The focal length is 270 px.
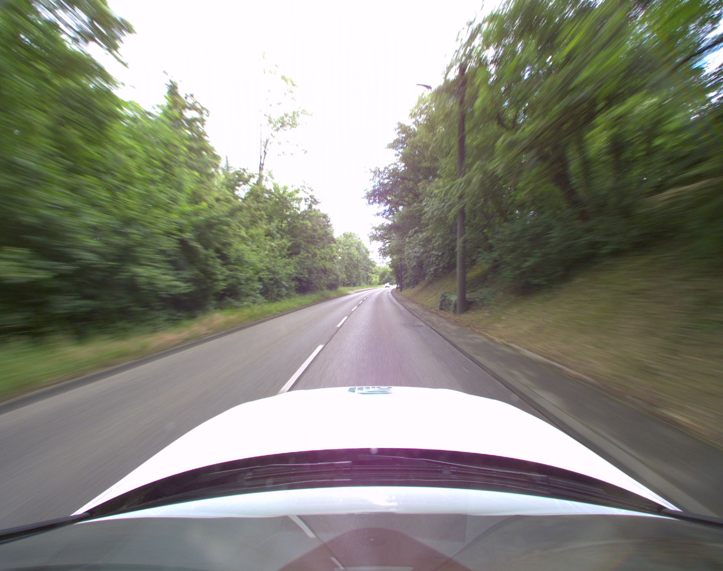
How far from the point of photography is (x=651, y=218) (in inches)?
263

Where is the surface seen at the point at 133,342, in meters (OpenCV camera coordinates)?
(-5.46, 1.35, 6.34)

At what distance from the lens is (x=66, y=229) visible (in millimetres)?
5048

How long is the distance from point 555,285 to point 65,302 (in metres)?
11.6

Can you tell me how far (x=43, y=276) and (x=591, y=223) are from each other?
11849 mm

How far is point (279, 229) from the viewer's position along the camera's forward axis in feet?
79.5

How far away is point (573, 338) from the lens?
536 centimetres

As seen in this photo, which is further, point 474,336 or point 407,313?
point 407,313

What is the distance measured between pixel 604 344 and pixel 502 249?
529 cm

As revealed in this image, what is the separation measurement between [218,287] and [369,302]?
1386 cm

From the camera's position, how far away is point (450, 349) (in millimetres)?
6343

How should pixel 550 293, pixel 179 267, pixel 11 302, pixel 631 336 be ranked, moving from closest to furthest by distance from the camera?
pixel 631 336 → pixel 11 302 → pixel 550 293 → pixel 179 267

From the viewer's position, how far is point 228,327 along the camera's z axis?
9.04 m

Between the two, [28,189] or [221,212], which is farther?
[221,212]

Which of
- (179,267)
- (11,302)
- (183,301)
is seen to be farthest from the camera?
(183,301)

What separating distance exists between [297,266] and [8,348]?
16791mm

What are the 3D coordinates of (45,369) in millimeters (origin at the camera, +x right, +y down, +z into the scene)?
(-4896, 1295, 4127)

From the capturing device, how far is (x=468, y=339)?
6.77m

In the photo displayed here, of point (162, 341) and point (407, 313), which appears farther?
point (407, 313)

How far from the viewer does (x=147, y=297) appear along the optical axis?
24.0ft

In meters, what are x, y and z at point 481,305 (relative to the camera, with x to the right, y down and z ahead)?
(4.51, 0.82, 10.62)

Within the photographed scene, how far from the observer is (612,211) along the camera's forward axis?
23.6 ft

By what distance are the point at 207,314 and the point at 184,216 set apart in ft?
11.3
